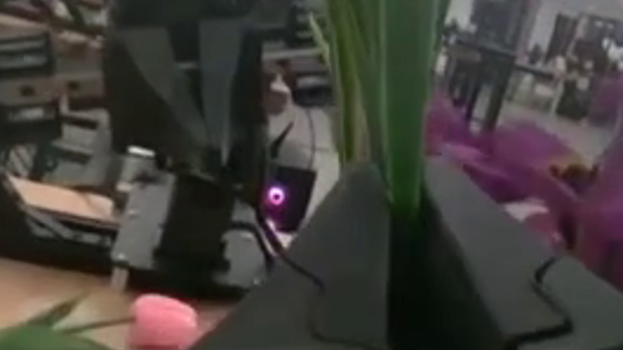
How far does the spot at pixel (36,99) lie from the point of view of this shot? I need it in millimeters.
Around 356 millimeters.

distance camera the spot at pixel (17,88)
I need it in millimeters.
The depth is 353 millimeters.

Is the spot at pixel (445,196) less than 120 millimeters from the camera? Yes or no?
yes

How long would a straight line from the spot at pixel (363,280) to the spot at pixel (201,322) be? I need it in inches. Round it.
Estimated: 20 inches.

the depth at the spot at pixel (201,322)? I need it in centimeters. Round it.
57 centimeters.

